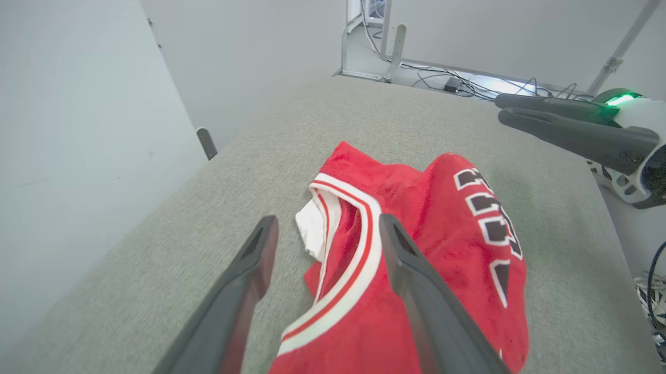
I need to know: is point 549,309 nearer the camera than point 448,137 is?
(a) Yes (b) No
a
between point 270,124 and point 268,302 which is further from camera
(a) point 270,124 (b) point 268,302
a
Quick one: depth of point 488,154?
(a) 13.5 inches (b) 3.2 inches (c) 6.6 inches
a
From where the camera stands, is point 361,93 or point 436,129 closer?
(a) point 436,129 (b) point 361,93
a
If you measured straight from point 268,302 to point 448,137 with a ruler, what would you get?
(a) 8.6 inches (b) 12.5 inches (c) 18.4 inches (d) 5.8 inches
b
